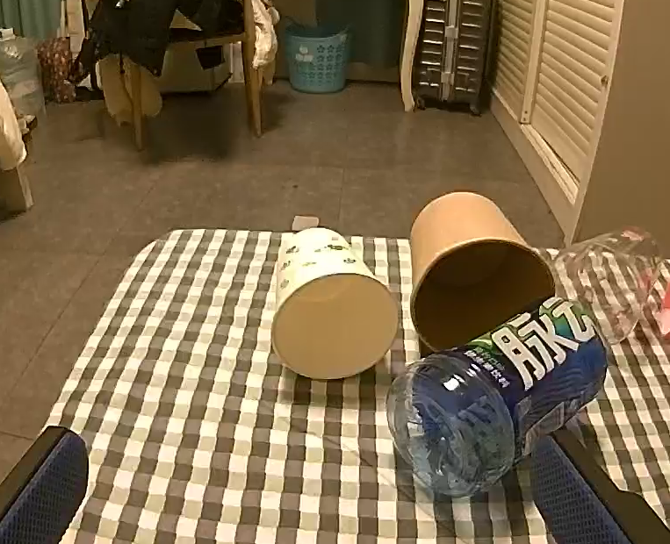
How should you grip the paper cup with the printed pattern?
Grip it gently around its sides, since thin paper can crush easily.
What's the distance from my viewpoint to the blue bottle located at (495, 404)?
22.3 centimetres
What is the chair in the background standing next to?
The chair is next to a blue basket on the floor.
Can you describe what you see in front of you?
Two paper cups and some plastic bottles lie on their sides on a checkered cloth, with a tiled floor, a chair, a basket and a suitcase in the background.
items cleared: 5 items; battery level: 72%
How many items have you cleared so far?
5 items
